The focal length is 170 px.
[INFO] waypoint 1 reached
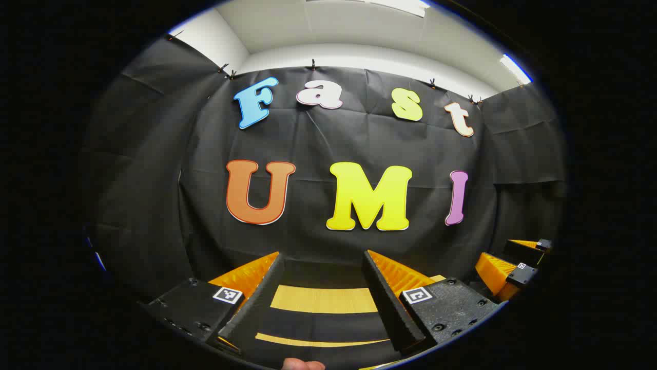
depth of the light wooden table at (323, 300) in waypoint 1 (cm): 51.3
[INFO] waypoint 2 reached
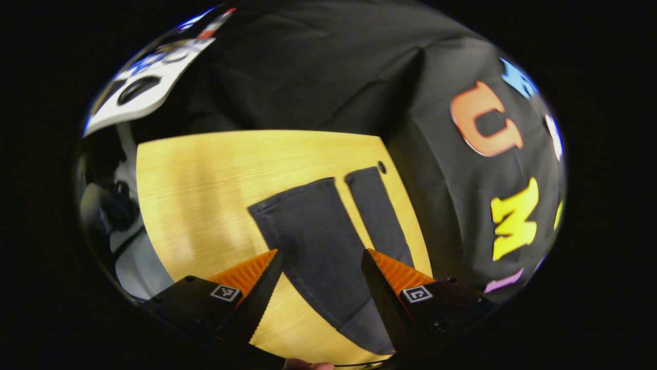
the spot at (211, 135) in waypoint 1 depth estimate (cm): 65.7
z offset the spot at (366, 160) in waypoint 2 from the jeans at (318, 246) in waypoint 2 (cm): 23.6
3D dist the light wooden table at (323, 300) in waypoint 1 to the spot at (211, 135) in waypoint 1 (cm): 101.6
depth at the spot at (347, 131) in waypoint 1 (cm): 68.4
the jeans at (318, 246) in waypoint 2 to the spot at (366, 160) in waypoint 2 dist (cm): 34.5
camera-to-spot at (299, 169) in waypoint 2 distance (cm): 29.9
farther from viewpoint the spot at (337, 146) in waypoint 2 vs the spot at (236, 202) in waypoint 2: spot at (337, 146) in waypoint 2
